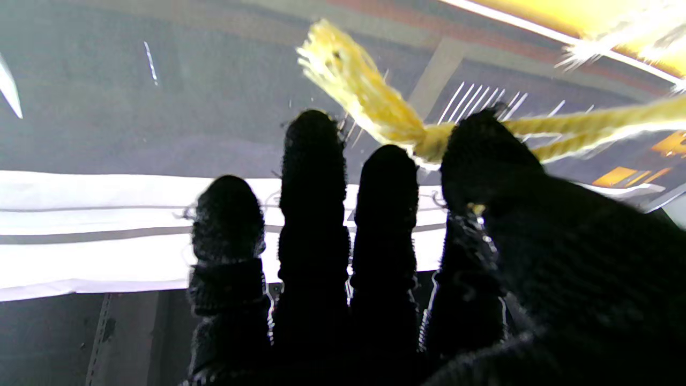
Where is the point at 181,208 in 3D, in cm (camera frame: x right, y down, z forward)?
(-17.3, 1.1, 31.8)

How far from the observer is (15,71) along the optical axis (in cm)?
18.1

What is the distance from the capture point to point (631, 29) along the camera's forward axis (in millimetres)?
270

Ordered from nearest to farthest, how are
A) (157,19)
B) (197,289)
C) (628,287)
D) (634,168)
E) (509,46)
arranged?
1. (628,287)
2. (197,289)
3. (157,19)
4. (509,46)
5. (634,168)

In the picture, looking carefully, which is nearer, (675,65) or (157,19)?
(157,19)

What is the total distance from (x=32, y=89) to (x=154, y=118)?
0.071m

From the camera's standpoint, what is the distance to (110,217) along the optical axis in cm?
30.5

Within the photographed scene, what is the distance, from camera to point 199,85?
21.3 cm

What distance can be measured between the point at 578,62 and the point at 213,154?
364 mm

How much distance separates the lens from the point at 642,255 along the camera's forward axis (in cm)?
4.7

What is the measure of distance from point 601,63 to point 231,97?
0.363 metres

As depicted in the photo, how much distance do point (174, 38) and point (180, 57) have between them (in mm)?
12

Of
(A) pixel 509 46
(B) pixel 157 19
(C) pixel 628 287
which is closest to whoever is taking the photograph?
(C) pixel 628 287

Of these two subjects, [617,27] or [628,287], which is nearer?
[628,287]

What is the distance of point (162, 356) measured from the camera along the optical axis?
141.0 centimetres

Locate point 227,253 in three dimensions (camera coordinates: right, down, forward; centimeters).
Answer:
(-3.6, 1.8, 9.3)

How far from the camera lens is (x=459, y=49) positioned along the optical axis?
0.781 feet

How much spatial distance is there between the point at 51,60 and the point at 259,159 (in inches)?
6.11

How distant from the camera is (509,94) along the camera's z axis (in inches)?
11.68

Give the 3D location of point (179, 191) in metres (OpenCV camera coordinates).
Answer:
(-0.163, -0.007, 0.295)

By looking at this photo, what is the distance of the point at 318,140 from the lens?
9.9cm

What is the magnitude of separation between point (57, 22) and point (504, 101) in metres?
0.362
